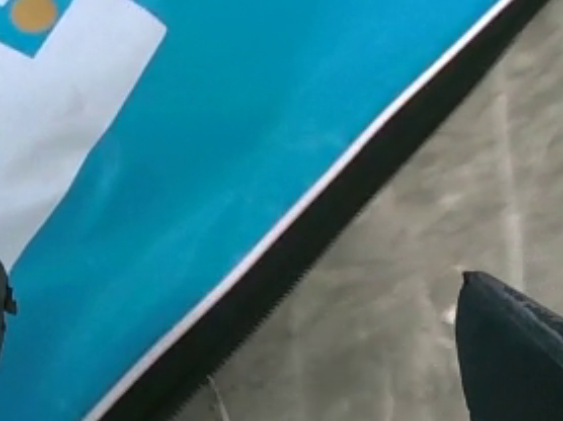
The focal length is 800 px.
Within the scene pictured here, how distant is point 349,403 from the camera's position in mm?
249

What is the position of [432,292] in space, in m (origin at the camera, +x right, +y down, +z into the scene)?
(0.050, 0.027, 0.264)

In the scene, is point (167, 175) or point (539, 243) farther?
point (539, 243)

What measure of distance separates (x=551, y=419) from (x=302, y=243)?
0.14m

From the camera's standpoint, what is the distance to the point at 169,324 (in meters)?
0.20

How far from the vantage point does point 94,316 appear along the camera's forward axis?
19.6 centimetres

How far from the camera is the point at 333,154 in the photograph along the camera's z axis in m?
0.24

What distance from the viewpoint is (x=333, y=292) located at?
0.25 metres

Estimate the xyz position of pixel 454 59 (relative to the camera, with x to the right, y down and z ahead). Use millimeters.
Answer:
(56, -49, 259)

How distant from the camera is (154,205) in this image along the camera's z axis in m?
0.21

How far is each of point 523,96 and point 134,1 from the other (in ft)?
0.49

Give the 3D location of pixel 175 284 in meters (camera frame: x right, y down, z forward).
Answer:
(-0.028, 0.019, 0.207)

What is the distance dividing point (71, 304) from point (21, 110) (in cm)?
4.9

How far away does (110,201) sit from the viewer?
20.1 centimetres

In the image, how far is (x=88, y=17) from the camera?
0.20 m

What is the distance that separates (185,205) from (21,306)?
0.05m

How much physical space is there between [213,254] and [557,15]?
17.2 centimetres

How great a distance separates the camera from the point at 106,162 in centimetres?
20.1

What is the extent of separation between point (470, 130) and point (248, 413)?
0.12 m
